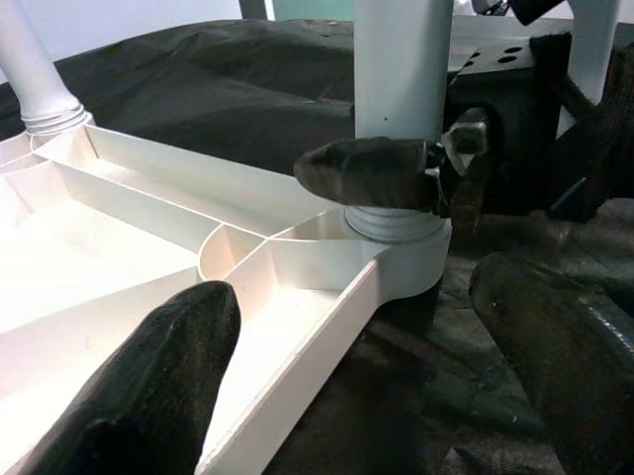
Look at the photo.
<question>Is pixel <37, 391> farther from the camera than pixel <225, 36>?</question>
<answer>No</answer>
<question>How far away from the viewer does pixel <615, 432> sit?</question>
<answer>6.0 cm</answer>
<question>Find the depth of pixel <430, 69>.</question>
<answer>13.7 cm</answer>
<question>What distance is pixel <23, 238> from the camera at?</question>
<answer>25.0 cm</answer>
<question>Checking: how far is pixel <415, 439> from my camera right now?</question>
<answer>14.2 cm</answer>
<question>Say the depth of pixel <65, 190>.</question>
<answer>27.5 cm</answer>
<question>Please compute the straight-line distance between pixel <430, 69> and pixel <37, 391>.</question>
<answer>19.0 cm</answer>
